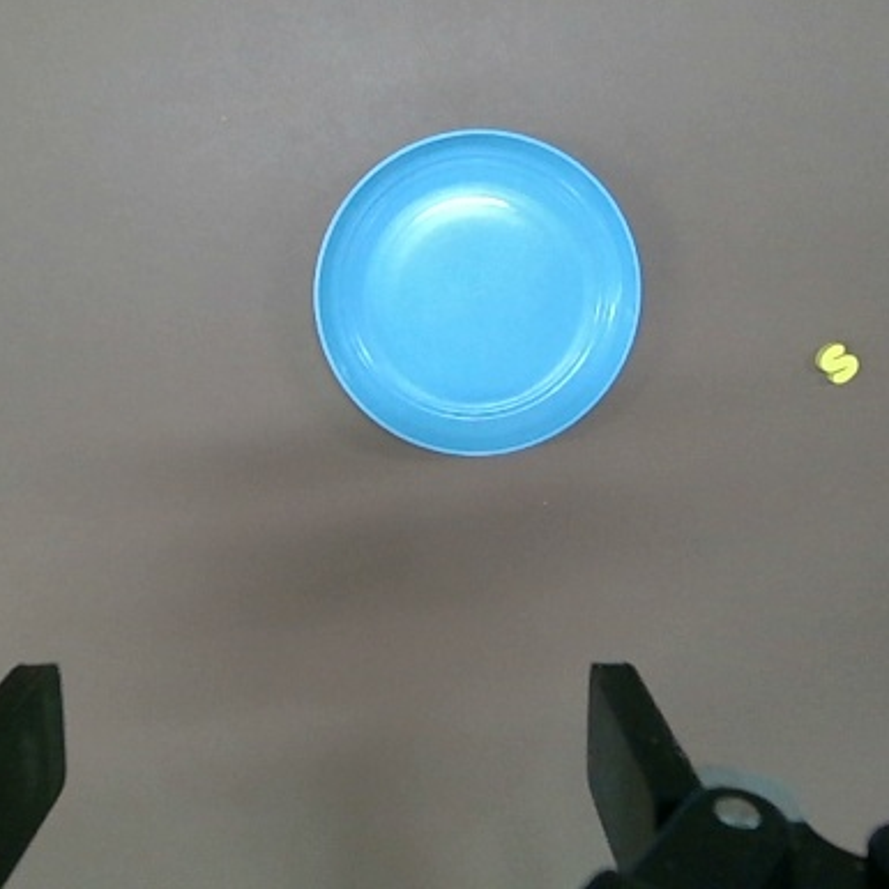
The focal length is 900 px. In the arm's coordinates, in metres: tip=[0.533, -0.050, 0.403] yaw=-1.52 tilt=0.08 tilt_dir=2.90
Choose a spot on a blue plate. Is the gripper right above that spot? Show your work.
Blue plate: pixel (477, 268)
Where the gripper would land: (384, 337)
Offset right in the image ≈ 0.058 m
Offset up in the image ≈ 0.042 m
Image right, in the arm's axes = (cos(yaw), sin(yaw)) = (cos(-1.52), sin(-1.52)) = (0.051, -0.999)
Image up, in the arm's axes = (-sin(yaw), cos(yaw)) = (0.999, 0.051)
Move = offset right × image right + offset up × image up = 0.058 × (0.051, -0.999) + 0.042 × (0.999, 0.051) = (0.045, -0.056) m
Goal = tip + move = (0.533, -0.050) + (0.045, -0.056) = (0.578, -0.106) m
Distance to move = √(0.045² + (-0.056)²) = 0.072 m
Lined up (within 0.02 m)? 0.072 ≥ 0.02, so no
